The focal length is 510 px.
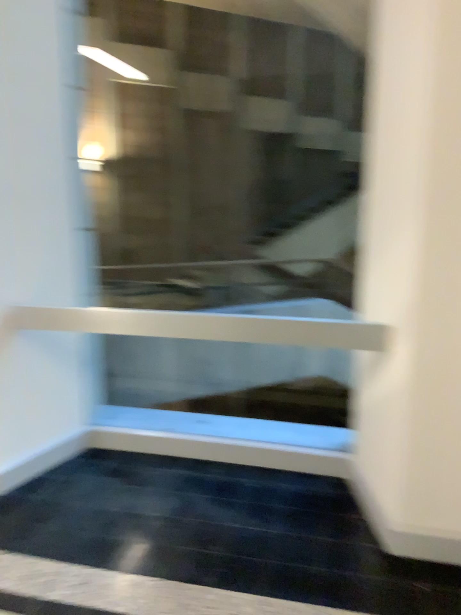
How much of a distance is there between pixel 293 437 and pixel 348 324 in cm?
97

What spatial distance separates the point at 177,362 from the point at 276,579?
9.30ft

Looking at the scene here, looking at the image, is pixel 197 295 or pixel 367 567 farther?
pixel 197 295

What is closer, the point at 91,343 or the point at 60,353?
the point at 60,353

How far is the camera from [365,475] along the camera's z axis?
240 cm

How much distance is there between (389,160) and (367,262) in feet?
1.59

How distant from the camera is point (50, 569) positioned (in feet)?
6.87

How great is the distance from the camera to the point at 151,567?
6.88ft

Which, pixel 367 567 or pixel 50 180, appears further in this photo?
pixel 50 180

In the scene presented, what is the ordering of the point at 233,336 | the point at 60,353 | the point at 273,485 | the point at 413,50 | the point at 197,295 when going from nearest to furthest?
the point at 413,50, the point at 233,336, the point at 273,485, the point at 60,353, the point at 197,295

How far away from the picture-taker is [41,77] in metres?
2.62

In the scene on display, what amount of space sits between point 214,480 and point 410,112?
2.01m

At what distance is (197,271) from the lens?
4.73 m

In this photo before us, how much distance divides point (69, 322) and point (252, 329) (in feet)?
3.04

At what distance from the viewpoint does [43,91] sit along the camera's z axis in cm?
265

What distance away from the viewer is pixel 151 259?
15.0ft

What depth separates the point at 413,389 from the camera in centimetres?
209

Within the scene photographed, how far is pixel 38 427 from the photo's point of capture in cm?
283

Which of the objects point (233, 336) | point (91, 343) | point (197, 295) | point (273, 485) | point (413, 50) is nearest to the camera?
point (413, 50)

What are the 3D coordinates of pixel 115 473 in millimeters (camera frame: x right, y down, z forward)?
(-639, 921, 2820)

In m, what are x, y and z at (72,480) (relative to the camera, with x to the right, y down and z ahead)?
(-0.85, 0.93, 2.74)

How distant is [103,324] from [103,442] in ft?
3.12

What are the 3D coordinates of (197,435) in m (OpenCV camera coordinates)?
(-0.20, 0.75, 3.00)
